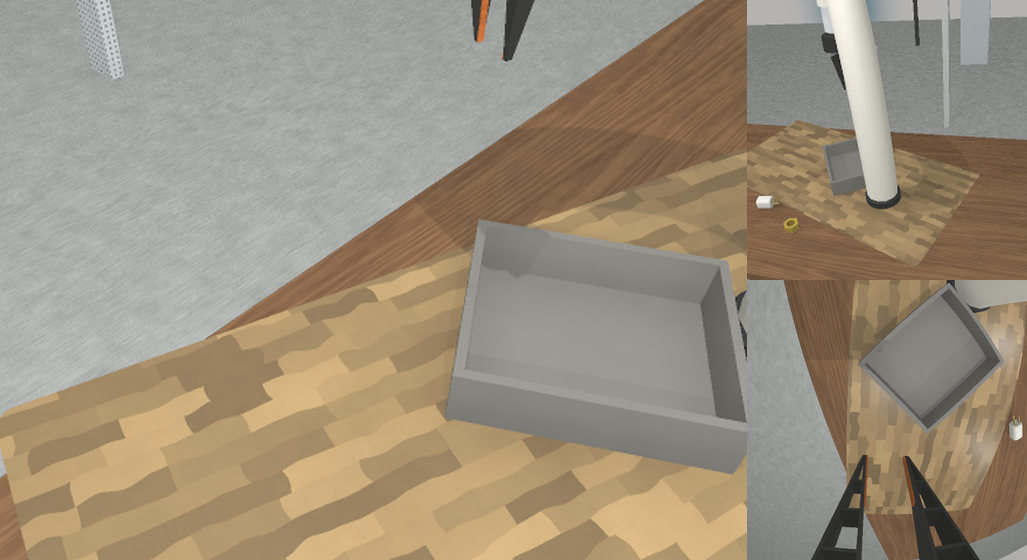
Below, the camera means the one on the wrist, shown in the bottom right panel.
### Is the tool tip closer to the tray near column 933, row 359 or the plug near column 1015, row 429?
The tray.

